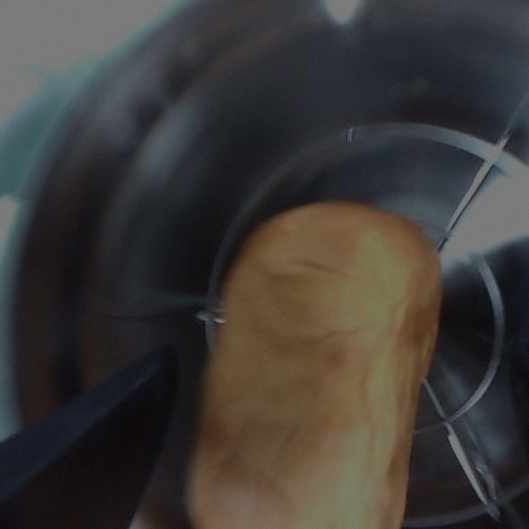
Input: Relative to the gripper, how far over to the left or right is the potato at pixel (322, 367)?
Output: Left by 5 mm
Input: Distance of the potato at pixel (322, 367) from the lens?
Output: 115 mm
